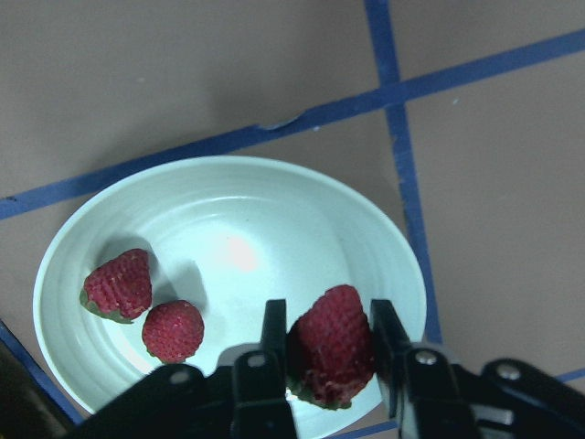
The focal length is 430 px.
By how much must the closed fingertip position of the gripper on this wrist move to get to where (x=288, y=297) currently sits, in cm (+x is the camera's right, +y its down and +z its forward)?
(-1.8, 0.6, 7.8)

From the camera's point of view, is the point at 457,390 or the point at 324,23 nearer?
the point at 457,390

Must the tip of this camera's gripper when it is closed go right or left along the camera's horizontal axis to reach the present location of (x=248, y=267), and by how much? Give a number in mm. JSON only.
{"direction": "left", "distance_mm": 39}

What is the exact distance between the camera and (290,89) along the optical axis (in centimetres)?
19.0

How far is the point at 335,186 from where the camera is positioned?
0.186 metres

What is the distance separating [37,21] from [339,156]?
13.8 centimetres

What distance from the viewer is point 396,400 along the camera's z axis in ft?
0.383

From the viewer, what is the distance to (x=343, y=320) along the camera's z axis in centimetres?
14.6

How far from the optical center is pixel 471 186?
22.2 centimetres

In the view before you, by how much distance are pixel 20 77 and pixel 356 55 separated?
0.465ft

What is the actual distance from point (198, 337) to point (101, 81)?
0.130 m

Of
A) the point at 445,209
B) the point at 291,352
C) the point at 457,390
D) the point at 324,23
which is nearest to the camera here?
the point at 457,390

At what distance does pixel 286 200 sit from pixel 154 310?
0.292ft

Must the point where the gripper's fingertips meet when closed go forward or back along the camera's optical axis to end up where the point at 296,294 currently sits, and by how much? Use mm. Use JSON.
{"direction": "forward", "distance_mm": 78}

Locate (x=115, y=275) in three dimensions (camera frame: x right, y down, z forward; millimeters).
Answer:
(-86, 27, 200)

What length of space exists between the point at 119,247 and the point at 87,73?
0.080 m

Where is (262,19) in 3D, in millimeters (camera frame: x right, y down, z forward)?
(-15, -82, 176)

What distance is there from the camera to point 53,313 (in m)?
0.211

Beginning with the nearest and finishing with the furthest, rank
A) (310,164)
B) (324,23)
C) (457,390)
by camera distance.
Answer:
1. (457,390)
2. (324,23)
3. (310,164)

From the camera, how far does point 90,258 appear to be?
0.671ft

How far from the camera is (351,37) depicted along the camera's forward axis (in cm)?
18.3

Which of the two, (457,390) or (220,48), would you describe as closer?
(457,390)

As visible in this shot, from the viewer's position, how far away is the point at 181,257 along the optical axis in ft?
0.718

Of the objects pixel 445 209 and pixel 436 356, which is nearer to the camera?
pixel 436 356

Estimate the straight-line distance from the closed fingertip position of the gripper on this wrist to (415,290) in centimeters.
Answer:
8.0

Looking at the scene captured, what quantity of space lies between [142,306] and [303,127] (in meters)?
0.115

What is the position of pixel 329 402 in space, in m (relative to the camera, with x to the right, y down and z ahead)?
(0.010, 0.060, 0.139)
